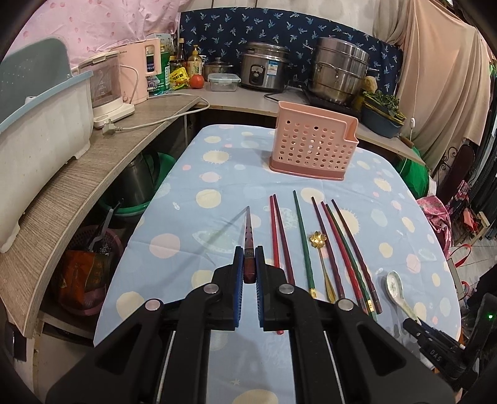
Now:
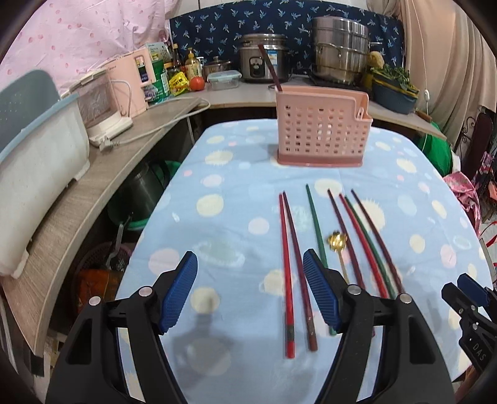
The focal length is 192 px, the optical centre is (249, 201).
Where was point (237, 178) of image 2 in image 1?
[233, 178]
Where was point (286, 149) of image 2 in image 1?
[279, 157]
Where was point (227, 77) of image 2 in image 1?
[228, 80]
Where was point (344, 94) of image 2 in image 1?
[337, 116]
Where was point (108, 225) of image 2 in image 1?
[94, 209]
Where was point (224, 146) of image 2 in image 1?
[221, 147]
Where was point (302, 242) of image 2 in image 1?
[289, 238]
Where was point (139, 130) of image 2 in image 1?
[141, 119]
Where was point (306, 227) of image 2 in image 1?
[292, 226]
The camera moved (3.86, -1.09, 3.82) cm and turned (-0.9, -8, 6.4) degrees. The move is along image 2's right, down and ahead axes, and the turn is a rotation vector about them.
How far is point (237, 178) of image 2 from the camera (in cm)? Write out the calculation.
Same point in image 1: (233, 178)
Lens distortion: small
Corrected for the turn = (233, 178) rotated by (0.9, 8, -6.4) degrees = (257, 175)
Disparity in x = 257 - 237 = 20 px
Pixels from centre = 257 - 249 = 8 px
Depth = (focal length * move right - pixels from centre * move ahead) / disparity = (192 * 3.86 - 8 * 3.82) / 20 = (741.12 - 30.56) / 20 = 710.56 / 20 = 35.5 cm
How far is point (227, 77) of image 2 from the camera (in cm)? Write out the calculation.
Same point in image 1: (228, 80)
Lens distortion: too large to triangulate
Depth by eye ≈ 69.6 cm
